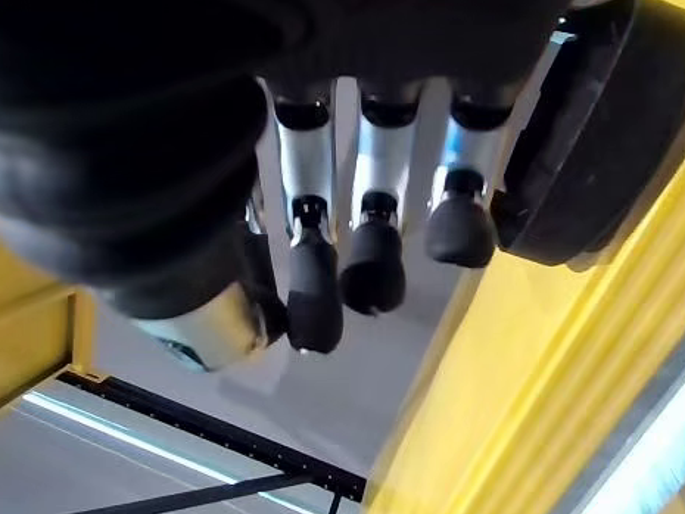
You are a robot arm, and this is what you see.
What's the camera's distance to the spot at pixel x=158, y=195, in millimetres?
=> 64 mm
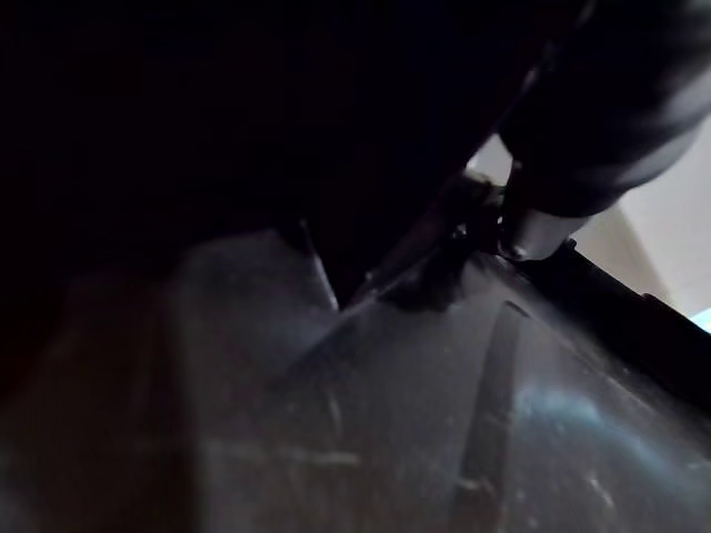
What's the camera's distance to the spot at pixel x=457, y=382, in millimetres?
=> 92 mm
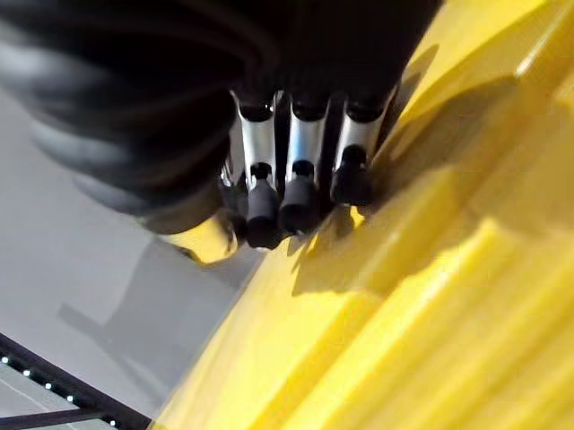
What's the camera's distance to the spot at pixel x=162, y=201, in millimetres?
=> 71 mm
